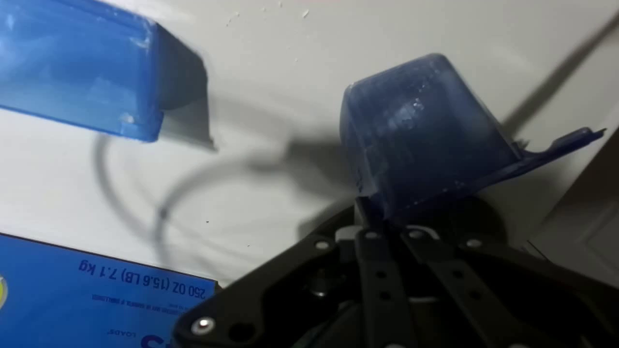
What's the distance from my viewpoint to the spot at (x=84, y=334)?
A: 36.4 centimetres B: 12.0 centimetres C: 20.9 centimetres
C: 20.9 centimetres
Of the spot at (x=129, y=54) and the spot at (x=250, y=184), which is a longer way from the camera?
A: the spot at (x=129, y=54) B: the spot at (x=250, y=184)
B: the spot at (x=250, y=184)
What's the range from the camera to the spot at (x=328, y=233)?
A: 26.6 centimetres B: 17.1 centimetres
A: 26.6 centimetres
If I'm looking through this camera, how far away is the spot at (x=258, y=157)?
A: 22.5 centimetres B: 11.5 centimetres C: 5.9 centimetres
A: 22.5 centimetres
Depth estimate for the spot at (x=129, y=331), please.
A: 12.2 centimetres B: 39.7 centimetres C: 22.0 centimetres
C: 22.0 centimetres
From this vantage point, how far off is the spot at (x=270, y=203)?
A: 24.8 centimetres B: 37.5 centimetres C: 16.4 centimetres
A: 24.8 centimetres
